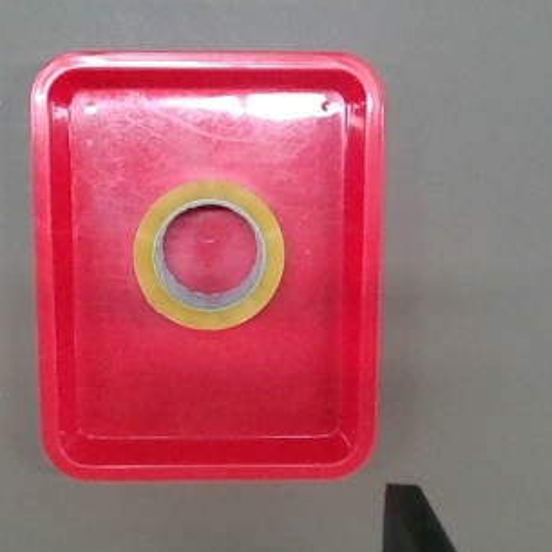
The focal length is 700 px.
<question>Thinking about their actual sizes, which is smaller, the red tray at <209, 341> or the tape? Format: JSON</question>
<answer>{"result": "tape"}</answer>
<question>To sit in the horizontal centre of the image, should the tape move right or left? Format: JSON</question>
<answer>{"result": "right"}</answer>
<question>So if the tape at <187, 306> were to go to where the red tray at <209, 341> is, what's that move in the camera's left/right, up/down and forward/back? [mm] No need to be exact. Use signs: + is left and up and forward. Format: JSON</question>
<answer>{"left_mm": -14, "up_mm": -33, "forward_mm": 56}</answer>
